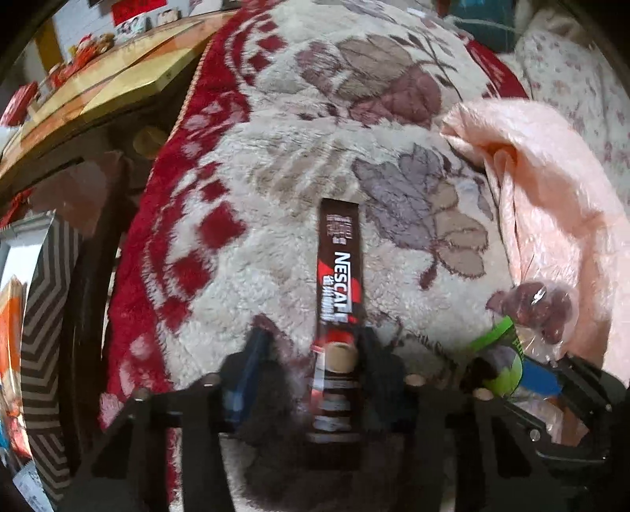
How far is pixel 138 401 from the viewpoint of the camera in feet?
0.20

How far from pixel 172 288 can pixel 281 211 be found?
0.08 m

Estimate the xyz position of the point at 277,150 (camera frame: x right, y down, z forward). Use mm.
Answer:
(-26, -93, 168)

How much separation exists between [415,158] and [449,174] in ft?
0.14

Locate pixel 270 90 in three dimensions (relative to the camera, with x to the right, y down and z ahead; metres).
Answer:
(-0.045, -0.196, 0.207)

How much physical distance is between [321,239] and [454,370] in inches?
4.53

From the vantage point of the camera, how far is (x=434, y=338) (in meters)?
0.13

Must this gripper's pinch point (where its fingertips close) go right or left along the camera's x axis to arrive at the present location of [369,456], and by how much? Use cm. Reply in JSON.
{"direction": "right", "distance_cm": 2.9}

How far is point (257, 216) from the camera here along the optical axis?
0.14 m

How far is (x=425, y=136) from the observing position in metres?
0.22

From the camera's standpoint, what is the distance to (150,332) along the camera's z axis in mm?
117

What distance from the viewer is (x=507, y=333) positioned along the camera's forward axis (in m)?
0.10

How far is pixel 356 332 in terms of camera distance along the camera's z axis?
0.390 feet

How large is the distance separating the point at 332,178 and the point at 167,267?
124 mm

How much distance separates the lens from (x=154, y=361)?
110 mm

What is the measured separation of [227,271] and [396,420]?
11.0 centimetres

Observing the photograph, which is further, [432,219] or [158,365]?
[432,219]

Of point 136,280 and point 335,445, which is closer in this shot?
point 335,445

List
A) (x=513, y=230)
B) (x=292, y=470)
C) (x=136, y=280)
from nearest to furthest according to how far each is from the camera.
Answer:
(x=292, y=470)
(x=136, y=280)
(x=513, y=230)

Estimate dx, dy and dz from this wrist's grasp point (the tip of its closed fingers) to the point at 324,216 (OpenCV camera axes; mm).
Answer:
(8, -67, 12)

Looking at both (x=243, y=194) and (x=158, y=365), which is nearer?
(x=158, y=365)

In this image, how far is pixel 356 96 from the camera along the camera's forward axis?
0.21 m

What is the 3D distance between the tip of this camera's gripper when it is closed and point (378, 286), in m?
0.05

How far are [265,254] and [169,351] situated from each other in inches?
3.12

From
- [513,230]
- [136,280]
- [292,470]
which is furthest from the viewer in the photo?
[513,230]

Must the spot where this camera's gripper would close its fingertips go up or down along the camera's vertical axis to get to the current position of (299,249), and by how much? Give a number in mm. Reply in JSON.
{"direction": "up", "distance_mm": 47}

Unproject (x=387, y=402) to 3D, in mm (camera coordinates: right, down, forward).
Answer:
(25, 43, 68)
